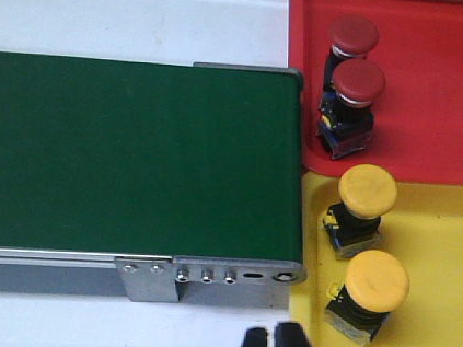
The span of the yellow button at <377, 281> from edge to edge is 4 centimeters.
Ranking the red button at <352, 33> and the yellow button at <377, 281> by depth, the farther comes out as the red button.
